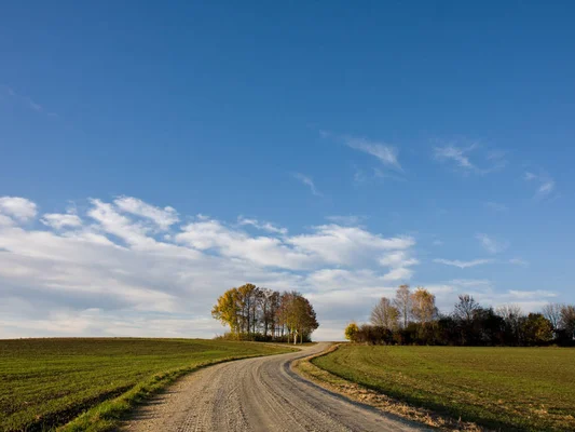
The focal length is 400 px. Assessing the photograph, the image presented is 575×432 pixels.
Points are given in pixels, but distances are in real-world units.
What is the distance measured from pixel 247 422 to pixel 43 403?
11633mm

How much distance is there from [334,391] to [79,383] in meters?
16.6

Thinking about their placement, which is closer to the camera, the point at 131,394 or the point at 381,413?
the point at 381,413

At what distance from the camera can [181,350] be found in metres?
73.6

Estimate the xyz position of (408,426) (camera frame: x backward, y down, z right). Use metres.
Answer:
(-12.26, 6.37, 3.65)

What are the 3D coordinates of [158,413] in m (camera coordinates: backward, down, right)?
(-15.23, 7.47, -4.90)

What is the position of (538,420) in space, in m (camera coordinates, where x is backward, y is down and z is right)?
(-15.18, 7.67, 9.40)

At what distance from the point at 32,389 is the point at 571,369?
46.9 m

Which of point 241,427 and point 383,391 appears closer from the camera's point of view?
point 241,427

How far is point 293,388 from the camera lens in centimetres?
2150

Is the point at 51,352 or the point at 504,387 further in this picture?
the point at 51,352

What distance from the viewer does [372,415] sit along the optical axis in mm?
13876

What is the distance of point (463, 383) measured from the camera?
26781 mm

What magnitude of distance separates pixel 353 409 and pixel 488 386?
1551cm

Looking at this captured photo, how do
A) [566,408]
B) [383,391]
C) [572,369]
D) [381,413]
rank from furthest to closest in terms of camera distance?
[572,369] > [383,391] > [566,408] > [381,413]

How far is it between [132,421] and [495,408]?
14663mm

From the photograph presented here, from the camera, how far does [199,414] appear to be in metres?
14.3

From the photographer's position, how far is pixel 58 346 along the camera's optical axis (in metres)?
70.5

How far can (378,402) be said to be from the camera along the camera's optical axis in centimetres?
1661

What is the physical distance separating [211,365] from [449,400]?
27248mm

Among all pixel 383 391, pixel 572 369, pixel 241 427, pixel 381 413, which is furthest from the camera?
pixel 572 369

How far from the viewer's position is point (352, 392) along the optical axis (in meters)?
19.5

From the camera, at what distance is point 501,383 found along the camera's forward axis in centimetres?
2727
